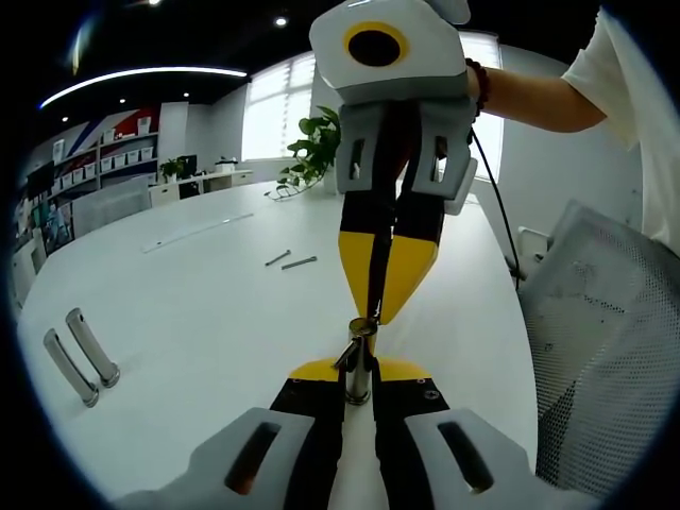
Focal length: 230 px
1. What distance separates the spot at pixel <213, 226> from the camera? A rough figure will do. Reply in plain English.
Looks like 42cm.
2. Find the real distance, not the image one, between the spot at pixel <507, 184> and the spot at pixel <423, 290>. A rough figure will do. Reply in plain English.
approx 233cm
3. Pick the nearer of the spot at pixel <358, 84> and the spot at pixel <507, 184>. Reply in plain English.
The spot at pixel <358, 84> is in front.
